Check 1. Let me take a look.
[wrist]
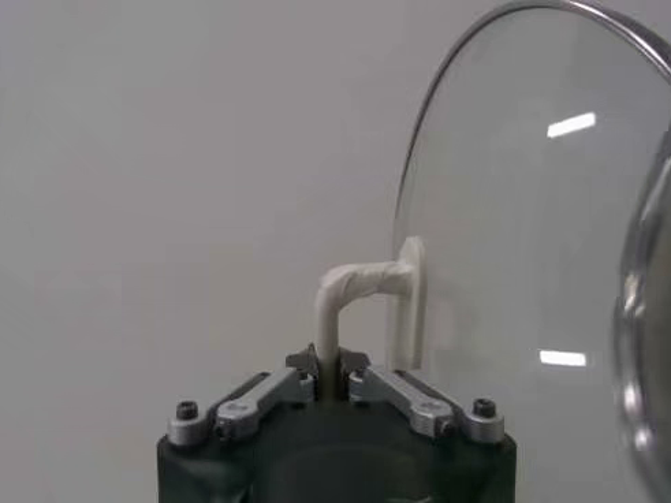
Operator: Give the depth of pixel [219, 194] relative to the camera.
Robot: Around 59.4 cm
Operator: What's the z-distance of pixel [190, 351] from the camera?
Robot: Around 56.2 cm
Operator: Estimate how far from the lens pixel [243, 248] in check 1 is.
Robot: Around 58.0 cm
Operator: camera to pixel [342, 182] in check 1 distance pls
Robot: Around 58.6 cm
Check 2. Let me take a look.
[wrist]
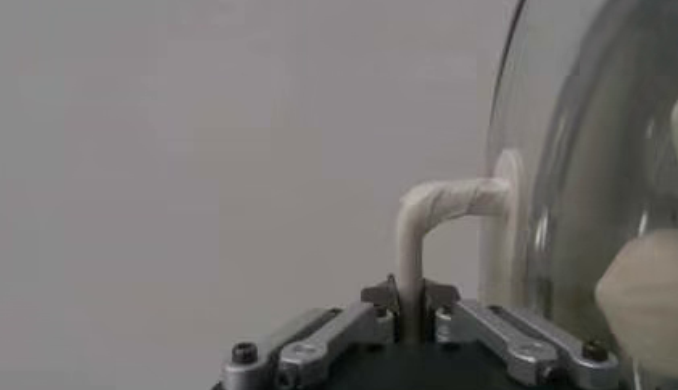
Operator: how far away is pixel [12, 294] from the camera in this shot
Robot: Around 54.7 cm
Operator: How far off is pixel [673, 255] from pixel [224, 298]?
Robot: Around 40.8 cm
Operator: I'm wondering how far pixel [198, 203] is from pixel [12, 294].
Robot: Around 20.1 cm
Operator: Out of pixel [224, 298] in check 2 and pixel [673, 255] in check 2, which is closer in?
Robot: Pixel [673, 255] in check 2
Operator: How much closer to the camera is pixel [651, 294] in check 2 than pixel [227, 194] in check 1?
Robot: 33.3 cm
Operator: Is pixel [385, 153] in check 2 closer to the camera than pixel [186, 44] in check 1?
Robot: Yep
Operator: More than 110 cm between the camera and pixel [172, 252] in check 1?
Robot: Nope
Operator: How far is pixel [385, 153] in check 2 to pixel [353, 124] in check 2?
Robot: Around 4.4 cm
